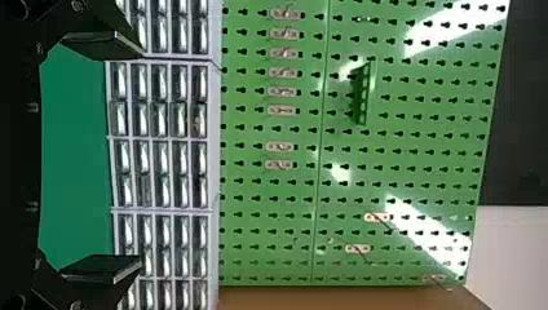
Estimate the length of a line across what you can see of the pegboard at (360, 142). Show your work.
True span ~ 75.9 cm
Edge pixels: (222, 142), (486, 142)
Span in the image = 486 - 222 = 264 px
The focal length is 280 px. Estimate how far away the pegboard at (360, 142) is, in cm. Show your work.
Distance = focal length * true span / span in the image = 280 * 75.9 / 264 = 80.5 cm
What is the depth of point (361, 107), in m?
0.734
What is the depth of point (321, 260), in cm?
83.6
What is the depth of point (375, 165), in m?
0.800
